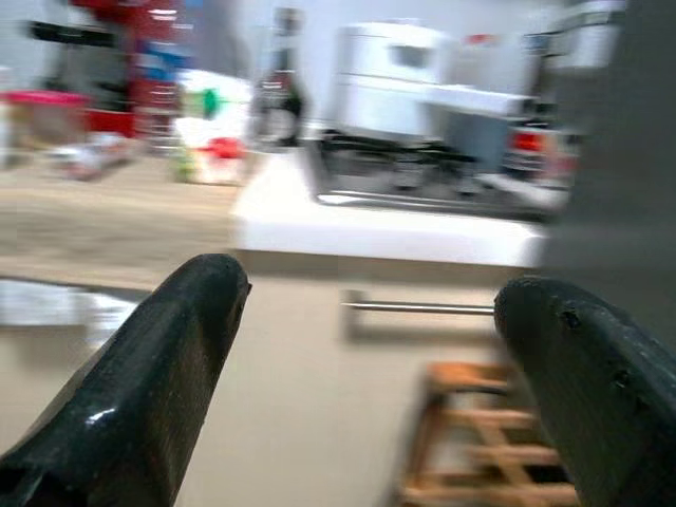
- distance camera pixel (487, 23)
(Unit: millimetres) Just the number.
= 894
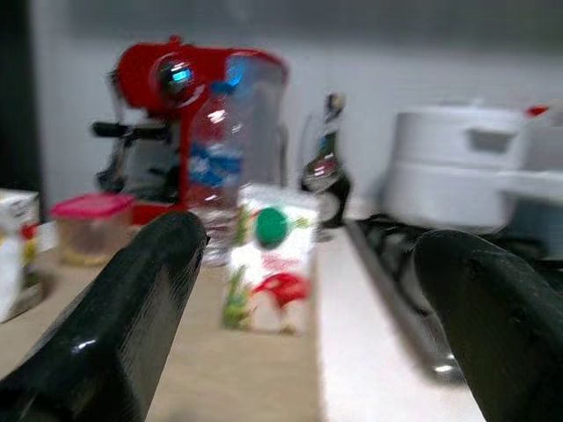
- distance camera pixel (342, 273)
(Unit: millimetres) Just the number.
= 442
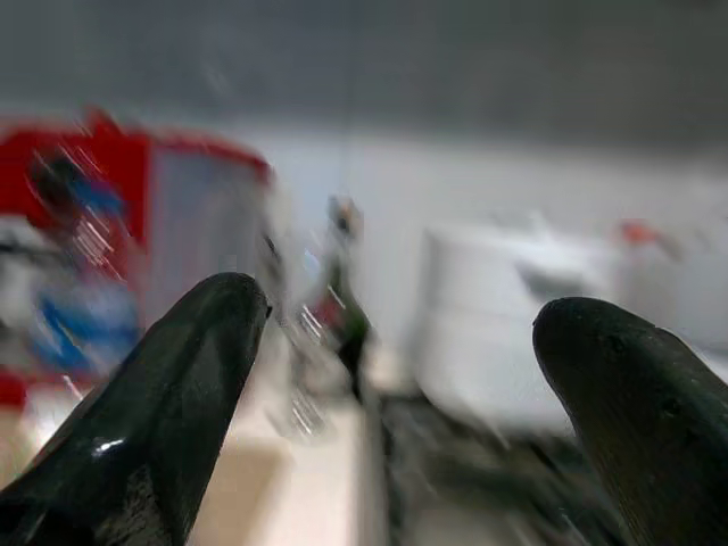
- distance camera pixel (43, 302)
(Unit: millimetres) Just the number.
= 287
